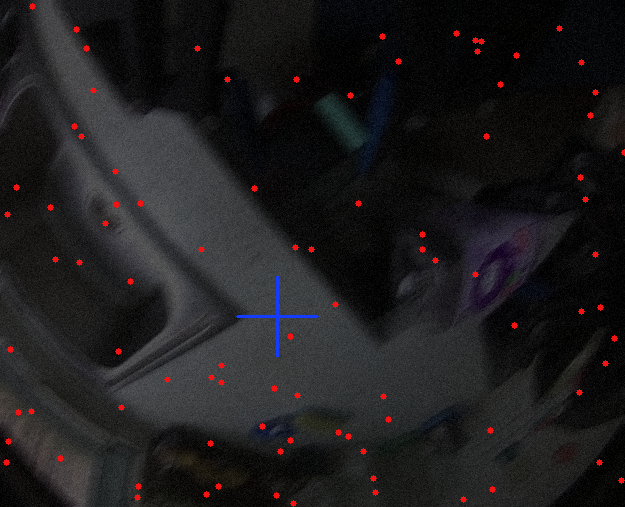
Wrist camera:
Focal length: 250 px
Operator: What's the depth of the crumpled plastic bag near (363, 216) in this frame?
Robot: approx. 32.2 in
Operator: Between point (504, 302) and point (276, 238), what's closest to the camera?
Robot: point (276, 238)
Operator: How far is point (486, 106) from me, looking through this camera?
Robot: approx. 2.2 in
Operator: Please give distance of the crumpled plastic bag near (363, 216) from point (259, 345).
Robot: approx. 25.4 in
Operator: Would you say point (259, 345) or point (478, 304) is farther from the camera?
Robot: point (259, 345)
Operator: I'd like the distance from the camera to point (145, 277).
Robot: approx. 16.2 in
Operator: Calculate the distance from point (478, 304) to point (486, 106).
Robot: approx. 4.6 in
